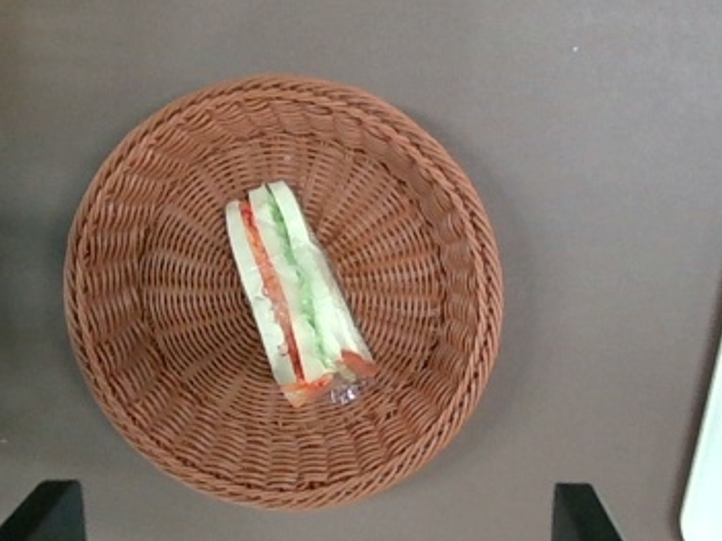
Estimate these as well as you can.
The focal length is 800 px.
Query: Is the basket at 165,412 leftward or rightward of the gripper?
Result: left
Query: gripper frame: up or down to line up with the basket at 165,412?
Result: down
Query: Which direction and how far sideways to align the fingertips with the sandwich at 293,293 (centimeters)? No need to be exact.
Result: left: 4cm
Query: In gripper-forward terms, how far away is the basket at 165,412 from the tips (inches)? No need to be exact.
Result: about 15in
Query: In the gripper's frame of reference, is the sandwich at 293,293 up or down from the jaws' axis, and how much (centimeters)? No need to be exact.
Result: down: 4cm
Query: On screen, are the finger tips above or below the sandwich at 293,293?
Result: below
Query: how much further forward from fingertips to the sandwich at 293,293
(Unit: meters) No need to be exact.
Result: about 0.33m
